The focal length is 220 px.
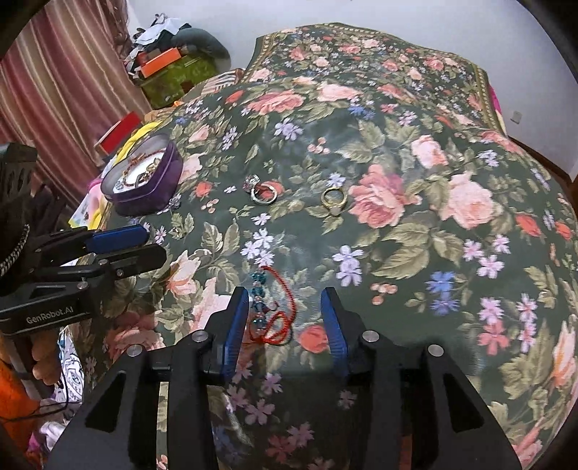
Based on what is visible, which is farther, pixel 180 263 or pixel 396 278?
pixel 180 263

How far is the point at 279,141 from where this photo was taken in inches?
7.52

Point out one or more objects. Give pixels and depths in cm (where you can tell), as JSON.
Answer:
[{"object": "floral bedspread", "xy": [397, 253], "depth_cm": 12.2}, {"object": "red cord bracelet", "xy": [274, 310]}]

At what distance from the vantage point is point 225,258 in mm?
153

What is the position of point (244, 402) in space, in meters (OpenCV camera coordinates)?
(-0.020, 0.087, 0.094)

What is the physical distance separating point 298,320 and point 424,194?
0.401ft

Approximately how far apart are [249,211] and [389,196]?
0.356ft

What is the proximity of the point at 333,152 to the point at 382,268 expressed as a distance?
0.350ft

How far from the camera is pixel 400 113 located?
0.166 metres

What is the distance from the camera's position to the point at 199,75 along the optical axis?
4.023 feet

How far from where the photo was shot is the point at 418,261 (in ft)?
0.360

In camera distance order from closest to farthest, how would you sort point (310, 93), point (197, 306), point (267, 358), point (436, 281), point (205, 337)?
point (205, 337)
point (436, 281)
point (267, 358)
point (197, 306)
point (310, 93)

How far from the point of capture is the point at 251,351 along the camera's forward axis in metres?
0.117

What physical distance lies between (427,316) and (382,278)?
3.8 cm

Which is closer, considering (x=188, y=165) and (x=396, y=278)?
(x=396, y=278)

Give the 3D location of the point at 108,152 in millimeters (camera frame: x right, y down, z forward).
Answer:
(-891, -447, 828)

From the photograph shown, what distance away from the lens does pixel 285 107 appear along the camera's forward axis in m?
0.203

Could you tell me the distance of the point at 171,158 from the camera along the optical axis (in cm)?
19.8
